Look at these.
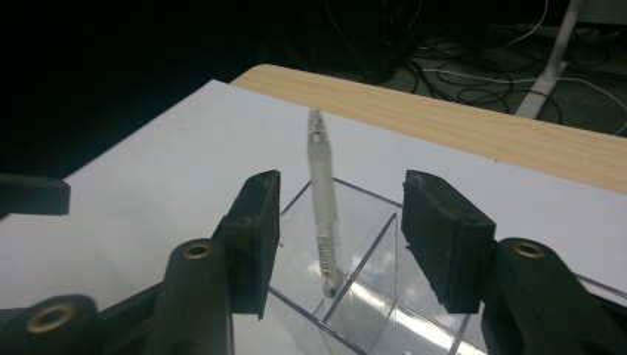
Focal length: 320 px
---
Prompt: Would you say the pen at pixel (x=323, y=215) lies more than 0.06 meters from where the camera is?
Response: yes

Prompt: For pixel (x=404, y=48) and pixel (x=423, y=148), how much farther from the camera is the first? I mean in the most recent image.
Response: ~1.284 meters

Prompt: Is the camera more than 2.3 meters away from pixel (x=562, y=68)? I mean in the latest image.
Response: no

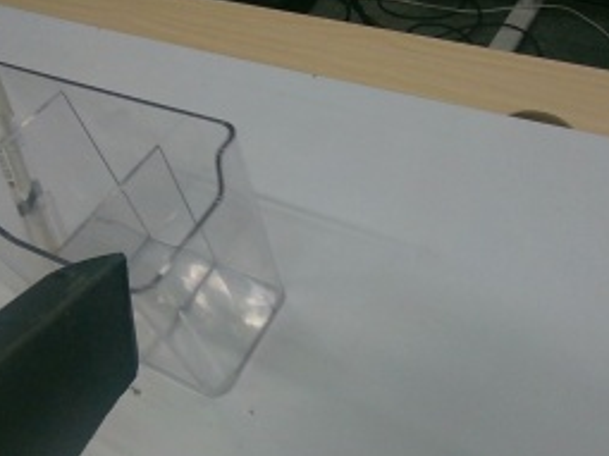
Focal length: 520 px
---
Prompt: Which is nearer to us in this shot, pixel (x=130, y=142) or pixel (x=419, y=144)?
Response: pixel (x=130, y=142)

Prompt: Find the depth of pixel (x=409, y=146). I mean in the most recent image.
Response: ~0.293 meters

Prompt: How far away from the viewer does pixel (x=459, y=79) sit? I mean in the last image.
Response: ~0.355 meters

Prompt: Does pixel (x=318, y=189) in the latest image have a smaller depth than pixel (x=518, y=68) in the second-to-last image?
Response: yes

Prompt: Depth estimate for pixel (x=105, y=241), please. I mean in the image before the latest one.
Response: ~0.294 meters

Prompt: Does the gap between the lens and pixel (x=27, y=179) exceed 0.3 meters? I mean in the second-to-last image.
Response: no

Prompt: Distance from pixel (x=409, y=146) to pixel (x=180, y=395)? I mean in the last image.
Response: ~0.178 meters

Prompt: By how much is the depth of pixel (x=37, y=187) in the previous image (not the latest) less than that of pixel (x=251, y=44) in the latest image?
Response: 0.228 meters

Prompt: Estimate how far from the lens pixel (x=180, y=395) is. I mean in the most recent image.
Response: ~0.222 meters

